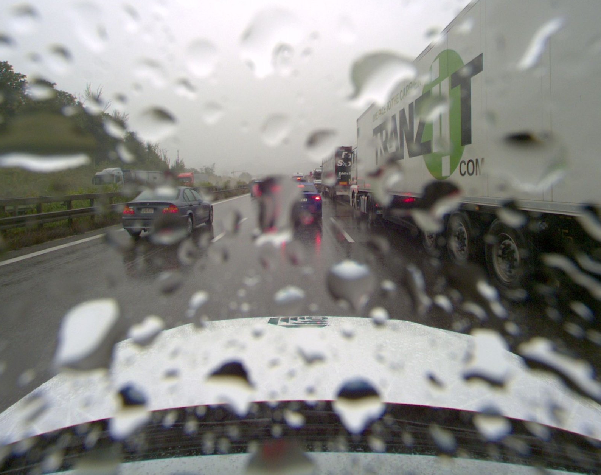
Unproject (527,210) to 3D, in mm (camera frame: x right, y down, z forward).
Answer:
(2334, -289, 3811)

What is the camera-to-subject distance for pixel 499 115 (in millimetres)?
4315

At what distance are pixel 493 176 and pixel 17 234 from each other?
11.4 metres

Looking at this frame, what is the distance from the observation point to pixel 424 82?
687cm

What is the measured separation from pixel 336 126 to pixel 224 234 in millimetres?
17300

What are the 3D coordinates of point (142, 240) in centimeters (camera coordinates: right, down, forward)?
(-406, 4, 956)

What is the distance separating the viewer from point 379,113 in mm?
10540

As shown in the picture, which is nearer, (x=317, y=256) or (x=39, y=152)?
(x=317, y=256)

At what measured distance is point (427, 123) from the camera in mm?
6779

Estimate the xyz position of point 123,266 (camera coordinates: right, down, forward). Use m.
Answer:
(-4.53, 0.68, 9.56)

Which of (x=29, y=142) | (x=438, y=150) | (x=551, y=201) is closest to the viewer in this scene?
(x=551, y=201)

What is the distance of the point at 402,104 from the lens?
8.19 meters

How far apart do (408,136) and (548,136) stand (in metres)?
4.02

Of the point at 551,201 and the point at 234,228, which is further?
the point at 234,228

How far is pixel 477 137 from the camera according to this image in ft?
16.0

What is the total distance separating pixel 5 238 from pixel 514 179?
431 inches

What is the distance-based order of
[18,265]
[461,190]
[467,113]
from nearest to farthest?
1. [467,113]
2. [461,190]
3. [18,265]

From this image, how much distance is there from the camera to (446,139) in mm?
5927

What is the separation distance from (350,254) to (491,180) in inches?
875

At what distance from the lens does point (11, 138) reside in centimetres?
6694

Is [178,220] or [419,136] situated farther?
[178,220]

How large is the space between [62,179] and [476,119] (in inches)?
2397

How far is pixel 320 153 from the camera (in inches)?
1022
